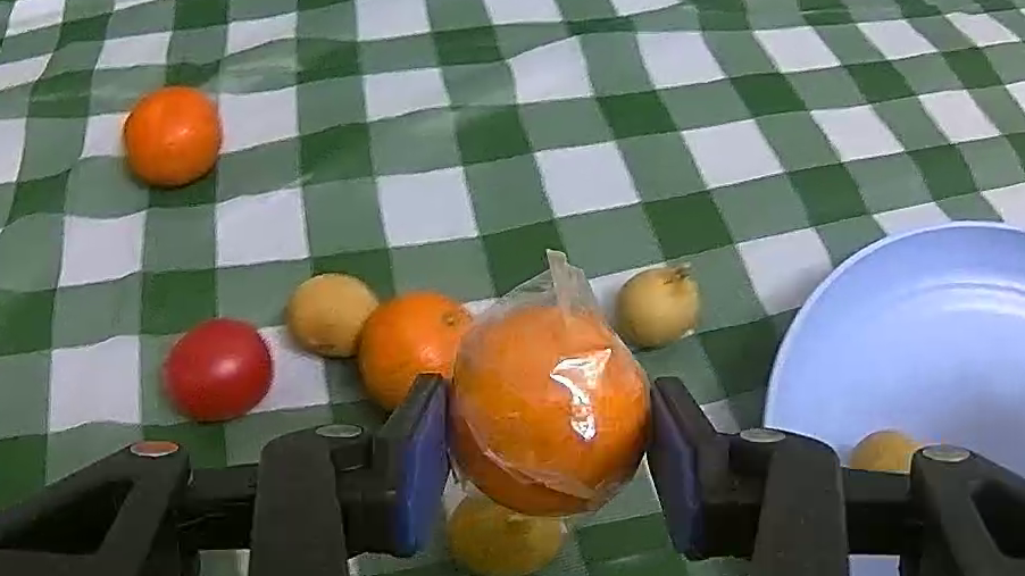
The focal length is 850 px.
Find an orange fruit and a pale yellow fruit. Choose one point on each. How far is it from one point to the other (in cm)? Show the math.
Orange fruit: at (549, 394), depth ≈ 13.4 cm
Pale yellow fruit: at (327, 312), depth ≈ 25.3 cm
Difference across the image ≈ 7.0 cm
Depth difference = 25.3 − 13.4 = 11.9 cm
Distance = √(difference across the image² + depth difference²) = √(7.0² + 11.9²) = 13.8 cm
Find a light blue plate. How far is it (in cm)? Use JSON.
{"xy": [1003, 343], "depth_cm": 27.7}
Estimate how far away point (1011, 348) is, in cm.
27.5
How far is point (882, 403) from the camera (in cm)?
25.7
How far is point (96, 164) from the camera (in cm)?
30.1
